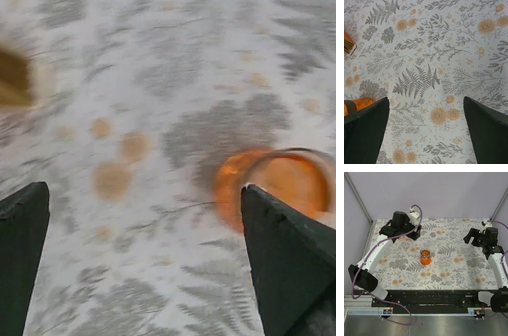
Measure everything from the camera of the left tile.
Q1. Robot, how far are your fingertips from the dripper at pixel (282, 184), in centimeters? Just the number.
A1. 28.6

